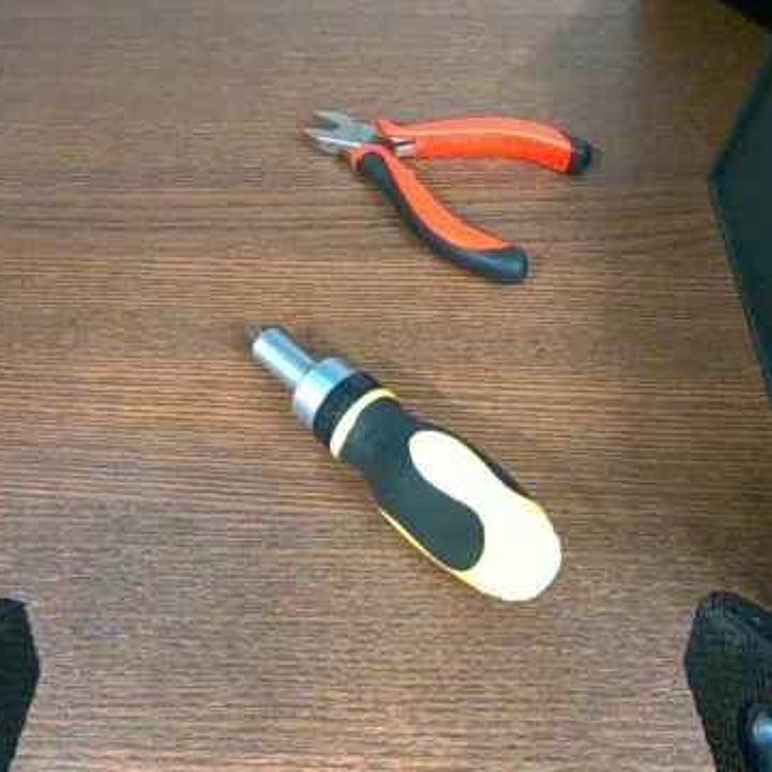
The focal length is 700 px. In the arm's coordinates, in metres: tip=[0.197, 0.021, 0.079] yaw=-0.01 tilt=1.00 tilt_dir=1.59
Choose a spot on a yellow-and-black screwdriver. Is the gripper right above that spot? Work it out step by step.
Yellow-and-black screwdriver: pixel (457, 507)
Going straight down, the gripper lands at: (374, 714)
Error right in the image ≈ 0.021 m
Error up in the image ≈ 0.044 m
Image right, in the arm's axes = (cos(yaw), sin(yaw)) = (cos(-0.01), sin(-0.01)) = (1.000, -0.010)
Image up, in the arm's axes = (-sin(yaw), cos(yaw)) = (0.010, 1.000)
Move = error right · image right + error up · image up = 0.021 · (1.000, -0.010) + 0.044 · (0.010, 1.000) = (0.021, 0.044) m
Goal = tip + move = (0.197, 0.021) + (0.021, 0.044) = (0.218, 0.065) m
Distance to move = √(0.021² + 0.044²) = 0.049 m
Lined up (within 0.02 m)? 0.049 ≥ 0.02, so no
